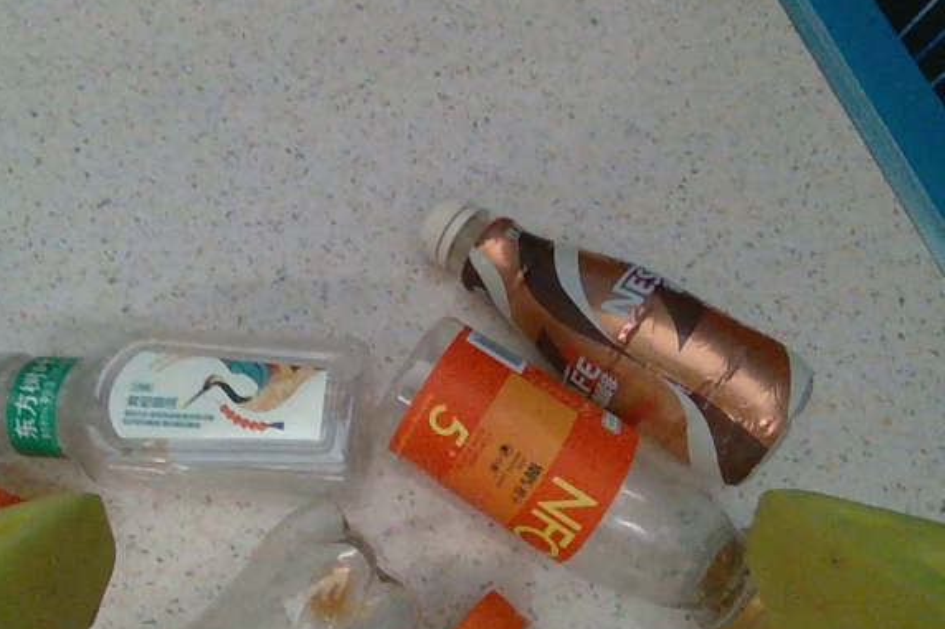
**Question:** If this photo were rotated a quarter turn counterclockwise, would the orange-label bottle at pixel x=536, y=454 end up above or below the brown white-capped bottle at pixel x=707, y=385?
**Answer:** below

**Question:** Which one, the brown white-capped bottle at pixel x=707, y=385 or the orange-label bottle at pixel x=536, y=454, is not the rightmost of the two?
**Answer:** the orange-label bottle

